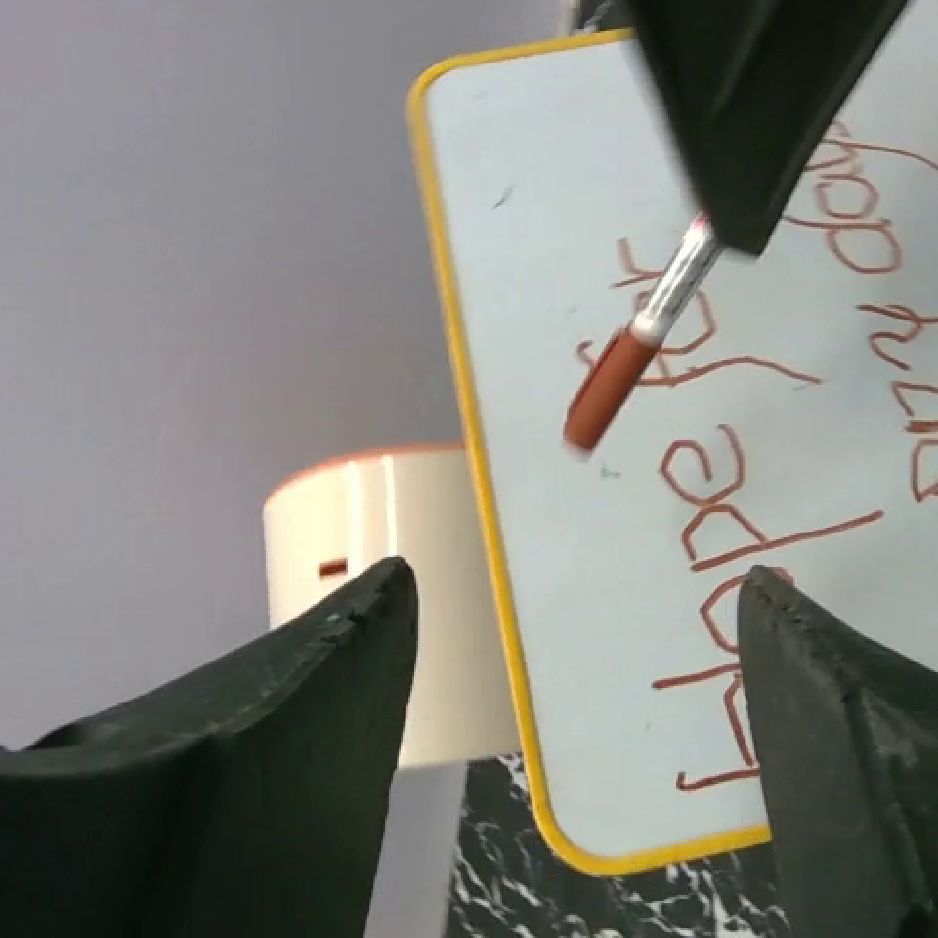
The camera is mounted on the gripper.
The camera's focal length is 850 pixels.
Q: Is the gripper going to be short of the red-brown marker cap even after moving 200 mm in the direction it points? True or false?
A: false
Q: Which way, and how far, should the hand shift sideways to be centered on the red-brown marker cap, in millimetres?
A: right 14 mm
